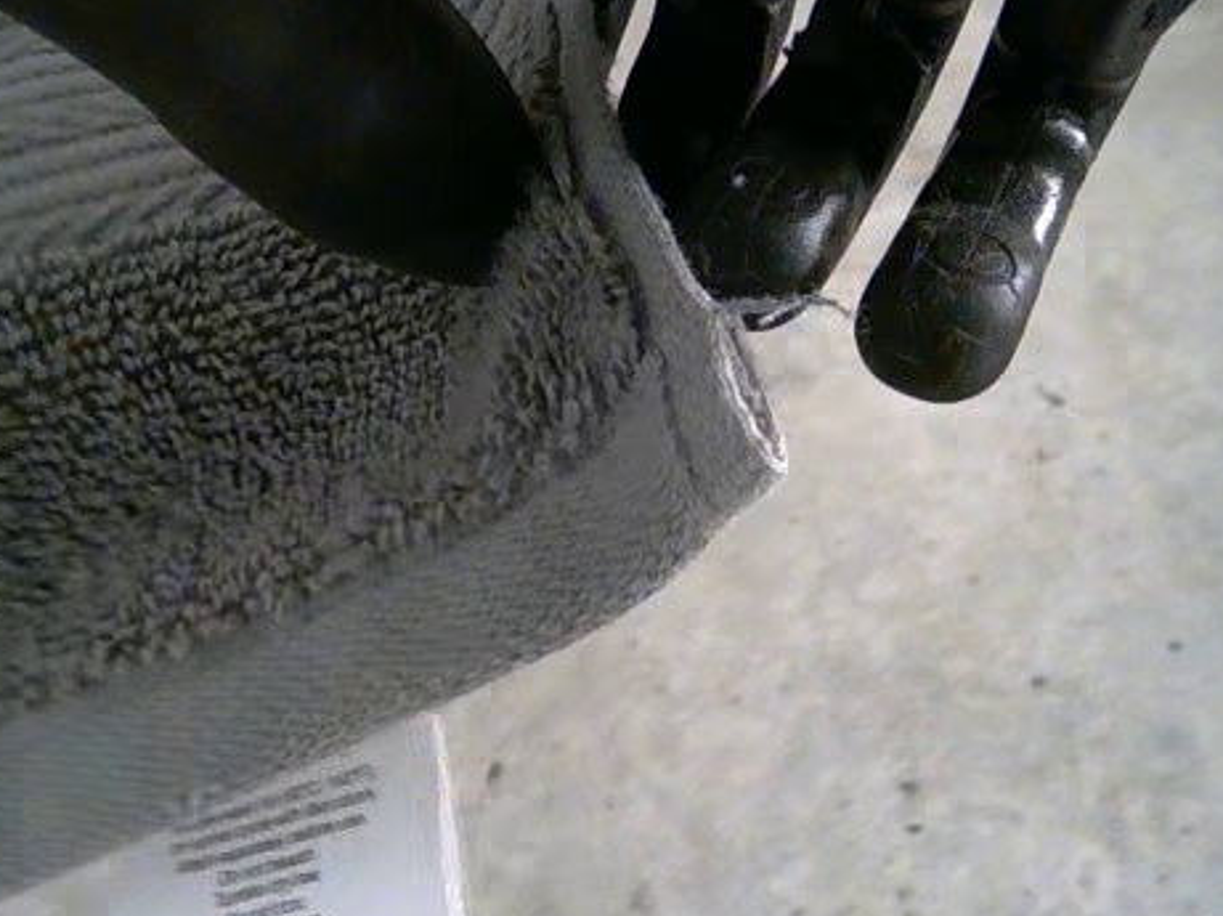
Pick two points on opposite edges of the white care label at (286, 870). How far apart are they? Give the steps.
Physical size ≈ 16.5 cm
Endpoints: (106, 913), (455, 831)
Size in pixels = √((455 − 106)² + (913 − 831)²) = 359 px
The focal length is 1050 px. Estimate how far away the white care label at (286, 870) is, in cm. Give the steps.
Distance from the camera = focal length × physical size / size in pixels = 1050 × 16.5 / 359 = 48.3 cm
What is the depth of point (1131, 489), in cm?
77.0
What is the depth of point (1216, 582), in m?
0.767
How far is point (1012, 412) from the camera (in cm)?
76.1
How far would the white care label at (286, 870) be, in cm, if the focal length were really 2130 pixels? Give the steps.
Distance from the camera = focal length × physical size / size in pixels = 2130 × 16.5 / 359 = 97.9 cm
